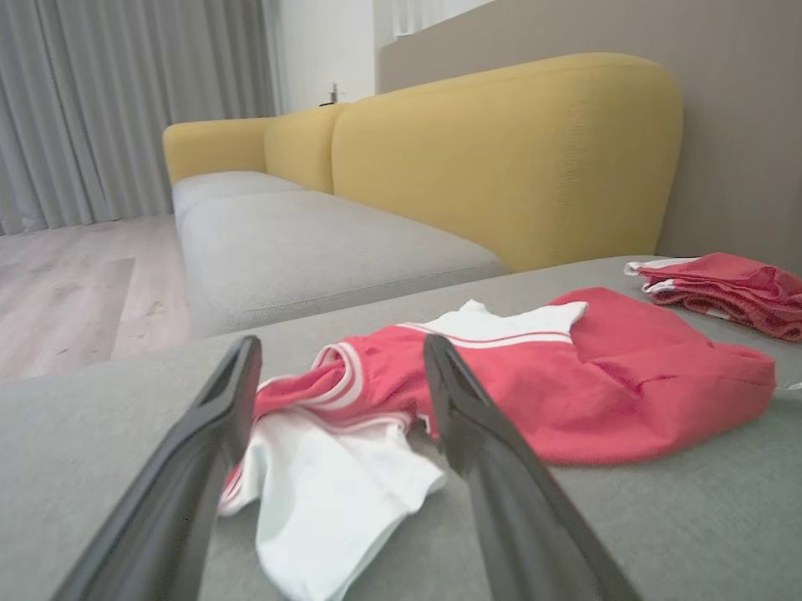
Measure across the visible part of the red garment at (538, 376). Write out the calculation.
Physical size ≈ 30.5 cm
Edge pixels: (296, 376), (774, 376)
Size in the image = 774 − 296 = 478 px
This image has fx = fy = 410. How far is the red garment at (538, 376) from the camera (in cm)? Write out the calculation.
Depth = focal length × physical size / size in the image = 410 × 30.5 / 478 = 26.2 cm
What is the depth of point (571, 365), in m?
0.272
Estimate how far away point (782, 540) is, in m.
0.193
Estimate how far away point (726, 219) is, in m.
0.726
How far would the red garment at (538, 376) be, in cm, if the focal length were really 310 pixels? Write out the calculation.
Depth = focal length × physical size / size in the image = 310 × 30.5 / 478 = 19.8 cm
